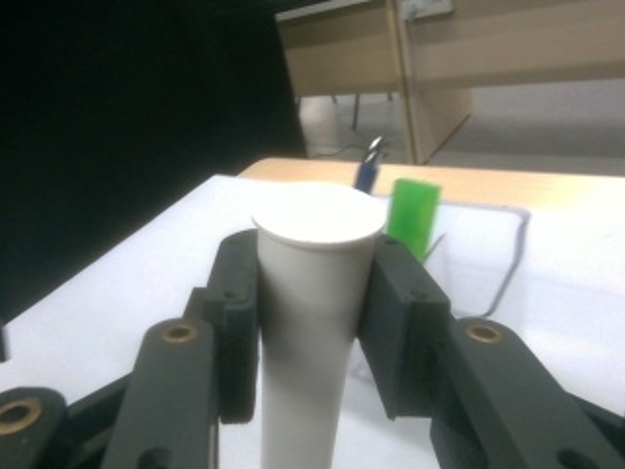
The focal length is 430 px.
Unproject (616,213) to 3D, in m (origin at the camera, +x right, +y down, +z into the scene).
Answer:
(0.252, -0.017, 0.378)

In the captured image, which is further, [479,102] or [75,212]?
[479,102]

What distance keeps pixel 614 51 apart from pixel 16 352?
1669 millimetres

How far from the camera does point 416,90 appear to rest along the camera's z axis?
1.749 metres

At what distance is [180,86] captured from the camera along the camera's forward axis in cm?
116.8

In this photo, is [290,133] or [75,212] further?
[290,133]

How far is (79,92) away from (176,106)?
27.2cm

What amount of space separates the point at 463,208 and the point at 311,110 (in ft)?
8.516

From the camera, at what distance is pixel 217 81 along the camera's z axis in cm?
126.1

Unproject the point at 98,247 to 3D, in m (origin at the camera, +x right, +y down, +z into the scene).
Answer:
(-0.542, 0.032, 1.026)

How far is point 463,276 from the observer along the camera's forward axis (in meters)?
0.329

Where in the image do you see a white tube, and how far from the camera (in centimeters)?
[313, 294], 8.5 centimeters

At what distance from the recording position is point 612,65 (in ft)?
4.521

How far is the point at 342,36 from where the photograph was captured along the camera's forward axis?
1750 millimetres

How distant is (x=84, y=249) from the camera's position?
3.283 ft

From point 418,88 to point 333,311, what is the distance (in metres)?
1.804

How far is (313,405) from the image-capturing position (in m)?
0.101

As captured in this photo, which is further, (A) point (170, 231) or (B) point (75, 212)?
(B) point (75, 212)
